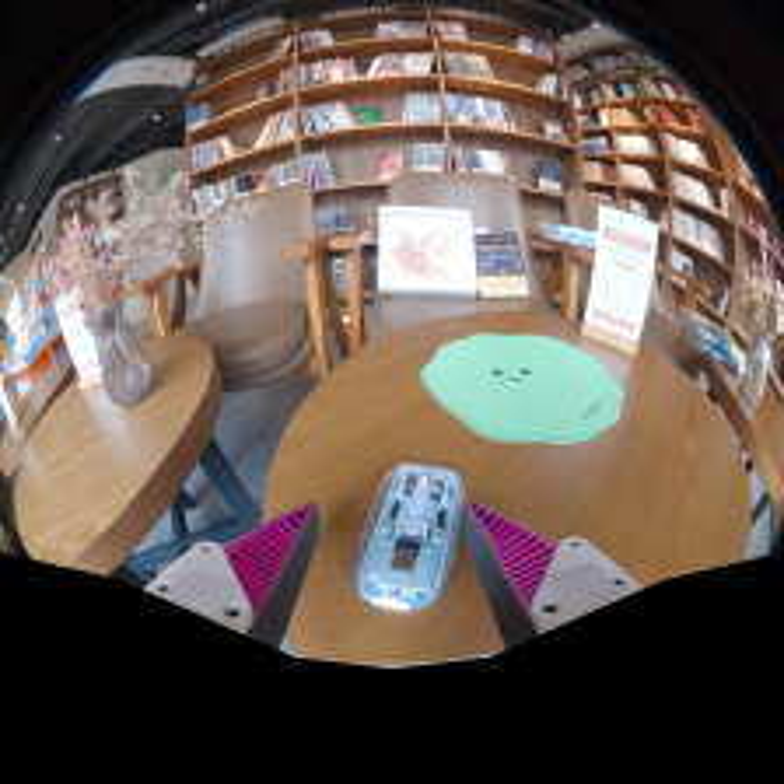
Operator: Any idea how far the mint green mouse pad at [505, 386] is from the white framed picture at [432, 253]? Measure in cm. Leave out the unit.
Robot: 67
